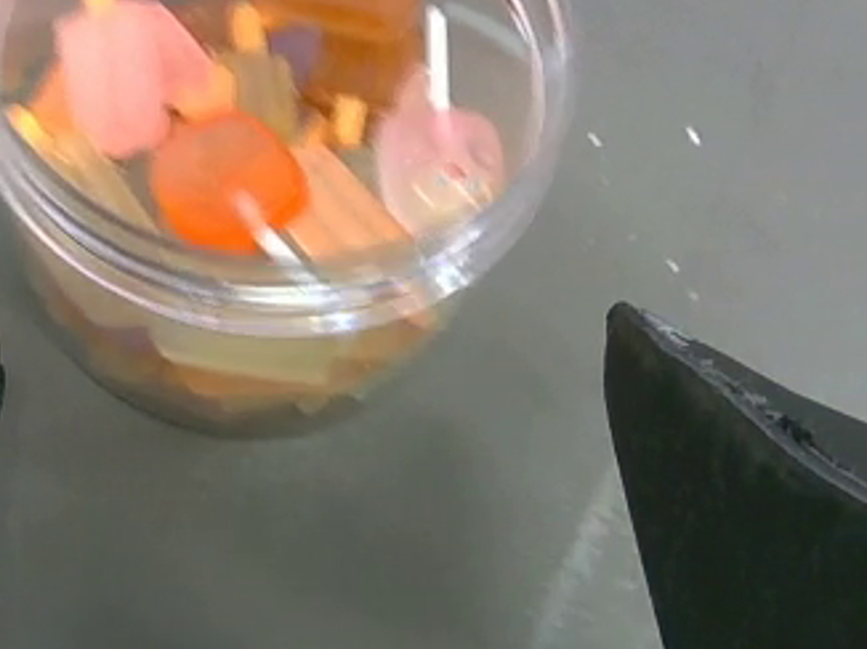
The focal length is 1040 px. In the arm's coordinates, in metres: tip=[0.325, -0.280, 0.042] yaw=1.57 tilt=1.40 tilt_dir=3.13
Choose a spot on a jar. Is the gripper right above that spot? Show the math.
Jar: pixel (219, 341)
Where the gripper would land: (296, 337)
Error right in the picture ≈ -0.010 m
Error up in the picture ≈ -0.004 m
Picture right, in the arm's axes = (cos(yaw), sin(yaw)) = (cos(1.57), sin(1.57)) = (0.001, 1.000)
Picture up, in the arm's axes = (-sin(yaw), cos(yaw)) = (-1.000, 0.001)
Move = error right * picture right + error up * picture up = -0.010 * (0.001, 1.000) + (-0.004) * (-1.000, 0.001) = (0.004, -0.010) m
Goal = tip + move = (0.325, -0.280) + (0.004, -0.010) = (0.329, -0.290) m
Distance to move = sqrt(0.004^2 + (-0.010)^2) = 0.011 m
Lined up (within 0.02 m)? 0.011 < 0.02, so yes
